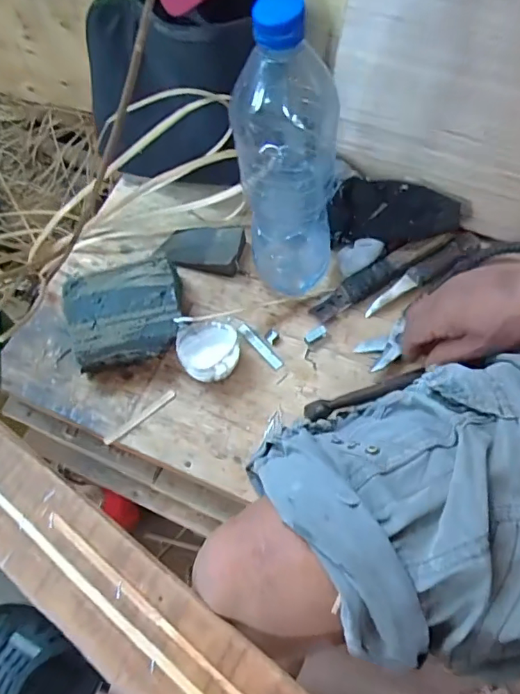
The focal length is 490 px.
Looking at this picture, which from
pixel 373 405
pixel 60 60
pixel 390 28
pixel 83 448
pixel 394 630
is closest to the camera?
pixel 394 630

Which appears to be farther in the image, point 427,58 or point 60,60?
point 60,60

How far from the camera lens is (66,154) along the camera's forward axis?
1.099 m

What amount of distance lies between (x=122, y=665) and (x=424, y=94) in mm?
541

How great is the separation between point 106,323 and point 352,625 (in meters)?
0.330

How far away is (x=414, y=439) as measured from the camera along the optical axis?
0.341 m

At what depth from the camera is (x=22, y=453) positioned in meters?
0.414

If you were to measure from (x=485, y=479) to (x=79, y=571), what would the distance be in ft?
0.947

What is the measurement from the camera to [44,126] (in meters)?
1.054

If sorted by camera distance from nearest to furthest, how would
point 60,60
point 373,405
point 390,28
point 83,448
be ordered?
point 373,405 < point 390,28 < point 83,448 < point 60,60

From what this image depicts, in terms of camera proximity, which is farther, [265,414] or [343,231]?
[343,231]

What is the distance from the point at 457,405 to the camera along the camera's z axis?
33.6 cm

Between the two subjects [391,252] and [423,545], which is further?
[391,252]

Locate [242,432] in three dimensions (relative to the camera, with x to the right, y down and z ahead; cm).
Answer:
(-1.7, 8.2, 47.2)

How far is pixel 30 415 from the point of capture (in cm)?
56.7

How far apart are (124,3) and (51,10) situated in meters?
0.563

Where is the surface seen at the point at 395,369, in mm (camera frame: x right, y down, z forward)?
(131, 22, 477)

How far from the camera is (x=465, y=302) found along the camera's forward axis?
0.376 m

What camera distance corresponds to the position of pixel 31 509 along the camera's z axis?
0.393m

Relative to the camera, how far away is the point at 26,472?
407 millimetres

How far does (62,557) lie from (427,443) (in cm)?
27.8

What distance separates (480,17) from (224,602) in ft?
1.668

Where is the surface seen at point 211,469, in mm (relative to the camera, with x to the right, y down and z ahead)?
(-45, 114, 462)
